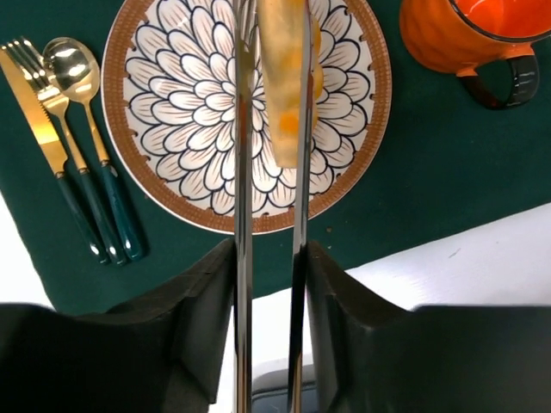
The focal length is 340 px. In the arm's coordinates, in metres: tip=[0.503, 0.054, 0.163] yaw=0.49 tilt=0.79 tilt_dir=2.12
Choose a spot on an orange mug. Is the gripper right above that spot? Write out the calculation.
Orange mug: pixel (448, 35)
Spot straight below the gripper: (284, 217)
Offset right in the image ~ 0.104 m
Offset up in the image ~ 0.118 m
Image right, in the arm's axes = (cos(yaw), sin(yaw)) = (cos(0.49), sin(0.49)) = (0.882, 0.471)
Image up, in the arm's axes = (-sin(yaw), cos(yaw)) = (-0.471, 0.882)
Move = offset right * image right + offset up * image up = 0.104 * (0.882, 0.471) + 0.118 * (-0.471, 0.882) = (0.036, 0.153) m
Goal = tip + move = (0.503, 0.054) + (0.036, 0.153) = (0.539, 0.207) m
Distance to move = sqrt(0.036**2 + 0.153**2) = 0.157 m
Lined up (within 0.02 m)? 0.157 >= 0.02, so no
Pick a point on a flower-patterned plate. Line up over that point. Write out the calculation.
Flower-patterned plate: pixel (173, 111)
Spot straight below the gripper: (284, 217)
Offset right in the image ~ -0.087 m
Offset up in the image ~ 0.081 m
Image right, in the arm's axes = (cos(yaw), sin(yaw)) = (cos(0.49), sin(0.49)) = (0.882, 0.471)
Image up, in the arm's axes = (-sin(yaw), cos(yaw)) = (-0.471, 0.882)
Move = offset right * image right + offset up * image up = -0.087 * (0.882, 0.471) + 0.081 * (-0.471, 0.882) = (-0.115, 0.030) m
Goal = tip + move = (0.503, 0.054) + (-0.115, 0.030) = (0.388, 0.084) m
Distance to move = sqrt((-0.115)**2 + 0.030**2) = 0.119 m
Lined up to begin with (within 0.02 m)? 0.119 >= 0.02, so no
